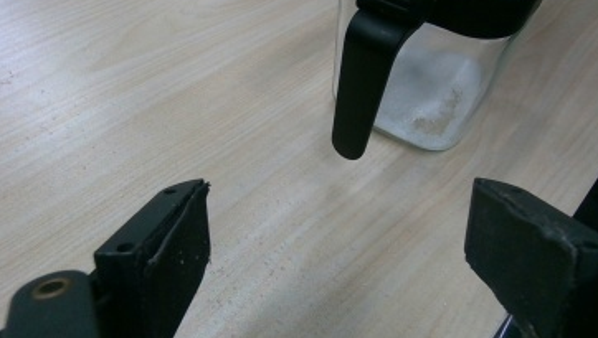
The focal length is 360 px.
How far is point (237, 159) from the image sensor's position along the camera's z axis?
0.578ft

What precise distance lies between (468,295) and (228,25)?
0.215 meters

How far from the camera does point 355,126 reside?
14.0 centimetres

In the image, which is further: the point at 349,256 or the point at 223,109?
the point at 223,109

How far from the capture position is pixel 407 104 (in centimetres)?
15.6

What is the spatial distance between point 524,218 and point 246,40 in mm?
204

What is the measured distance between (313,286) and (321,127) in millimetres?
84

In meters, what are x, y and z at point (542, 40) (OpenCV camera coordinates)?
(0.163, -0.086, 0.234)

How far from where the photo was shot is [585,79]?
0.690 ft

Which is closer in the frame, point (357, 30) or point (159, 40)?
point (357, 30)

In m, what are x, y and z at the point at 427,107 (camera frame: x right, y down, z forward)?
(0.056, -0.027, 0.155)

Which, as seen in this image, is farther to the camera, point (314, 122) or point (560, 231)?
point (314, 122)

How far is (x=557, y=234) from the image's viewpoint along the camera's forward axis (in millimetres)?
65

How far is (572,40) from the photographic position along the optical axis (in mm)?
234

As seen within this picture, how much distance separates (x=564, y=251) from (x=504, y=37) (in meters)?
0.088

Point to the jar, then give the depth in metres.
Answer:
(430, 75), 0.143 metres

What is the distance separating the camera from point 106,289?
0.065 meters

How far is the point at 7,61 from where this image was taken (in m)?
0.222
